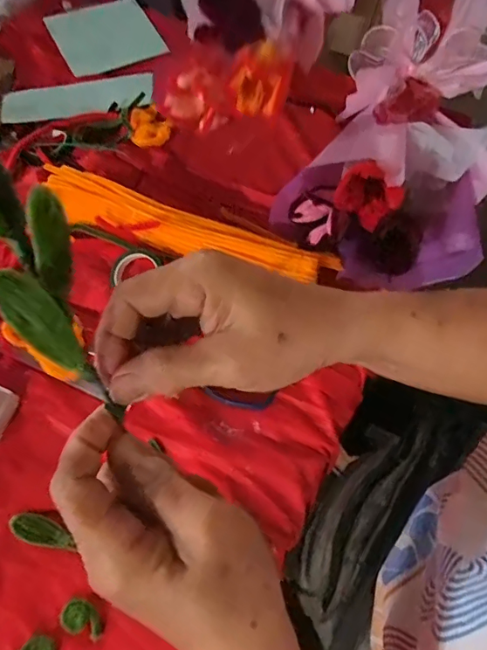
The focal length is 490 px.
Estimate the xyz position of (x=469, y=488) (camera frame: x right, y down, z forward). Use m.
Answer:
(0.134, 0.097, 0.288)

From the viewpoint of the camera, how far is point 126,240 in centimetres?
49.9

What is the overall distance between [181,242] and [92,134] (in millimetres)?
211

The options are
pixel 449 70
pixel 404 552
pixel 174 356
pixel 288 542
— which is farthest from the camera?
pixel 449 70

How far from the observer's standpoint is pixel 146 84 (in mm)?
603

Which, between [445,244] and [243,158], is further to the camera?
[243,158]

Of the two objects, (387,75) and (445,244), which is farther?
(387,75)

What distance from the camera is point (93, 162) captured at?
0.57 meters

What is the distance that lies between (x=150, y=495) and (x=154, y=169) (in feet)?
1.46

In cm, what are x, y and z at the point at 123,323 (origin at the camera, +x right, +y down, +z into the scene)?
(-5.5, -0.1, 22.2)

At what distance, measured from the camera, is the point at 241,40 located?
48.2 cm

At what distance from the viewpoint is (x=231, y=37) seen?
48.2cm

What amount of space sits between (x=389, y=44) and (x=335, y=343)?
0.46 metres

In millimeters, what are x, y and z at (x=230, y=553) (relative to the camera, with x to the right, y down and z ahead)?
(-5, 91, 194)

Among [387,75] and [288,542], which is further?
[387,75]

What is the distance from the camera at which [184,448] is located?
42.0cm

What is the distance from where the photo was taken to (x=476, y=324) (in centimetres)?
26.7

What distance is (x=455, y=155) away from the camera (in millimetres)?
477

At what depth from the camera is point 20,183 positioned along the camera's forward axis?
0.54 metres

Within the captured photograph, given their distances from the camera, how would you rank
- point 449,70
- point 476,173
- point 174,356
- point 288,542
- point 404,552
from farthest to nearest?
point 449,70 → point 476,173 → point 288,542 → point 404,552 → point 174,356

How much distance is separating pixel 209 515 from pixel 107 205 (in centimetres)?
37.8

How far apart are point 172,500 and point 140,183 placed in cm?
44.7

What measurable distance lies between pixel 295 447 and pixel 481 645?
0.23 metres
